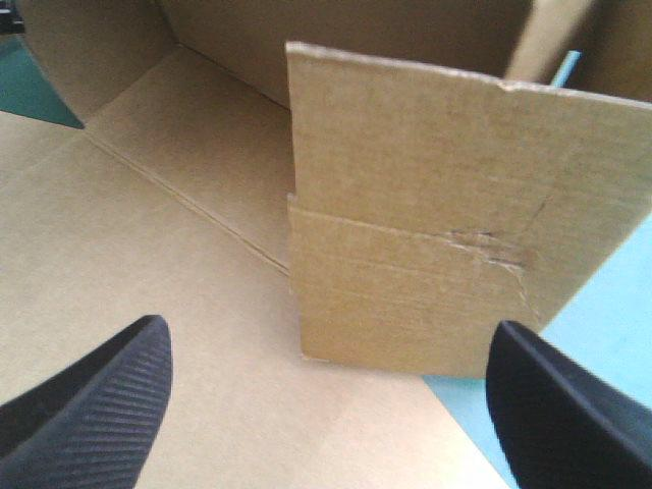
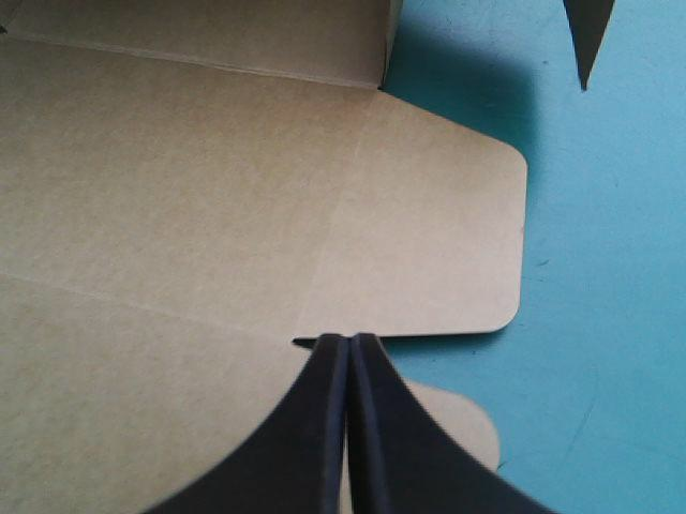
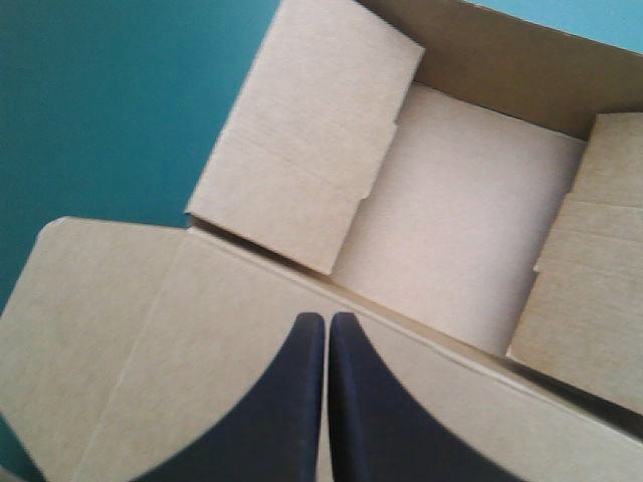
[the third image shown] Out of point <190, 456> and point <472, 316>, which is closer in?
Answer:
point <190, 456>
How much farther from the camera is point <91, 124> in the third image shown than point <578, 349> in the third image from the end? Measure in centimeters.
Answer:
18.4 centimeters
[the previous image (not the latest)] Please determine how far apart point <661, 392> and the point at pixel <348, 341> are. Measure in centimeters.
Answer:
19.3 centimeters
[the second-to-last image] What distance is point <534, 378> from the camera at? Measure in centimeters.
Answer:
24.2 centimeters
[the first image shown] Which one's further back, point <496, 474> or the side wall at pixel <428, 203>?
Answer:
point <496, 474>
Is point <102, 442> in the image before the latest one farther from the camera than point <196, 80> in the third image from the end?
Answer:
no
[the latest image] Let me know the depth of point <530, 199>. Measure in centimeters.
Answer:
37.3 centimeters
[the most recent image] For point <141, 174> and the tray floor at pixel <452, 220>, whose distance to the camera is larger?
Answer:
point <141, 174>
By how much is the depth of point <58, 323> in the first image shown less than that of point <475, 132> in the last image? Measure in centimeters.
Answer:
9.2 centimeters
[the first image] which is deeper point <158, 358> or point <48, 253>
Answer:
point <48, 253>
